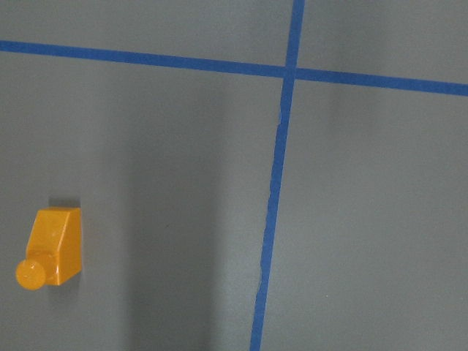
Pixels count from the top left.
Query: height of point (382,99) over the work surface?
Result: ~0.0 centimeters
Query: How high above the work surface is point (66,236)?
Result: ~2.3 centimeters
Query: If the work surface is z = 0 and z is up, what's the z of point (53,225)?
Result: ~2.4 centimeters
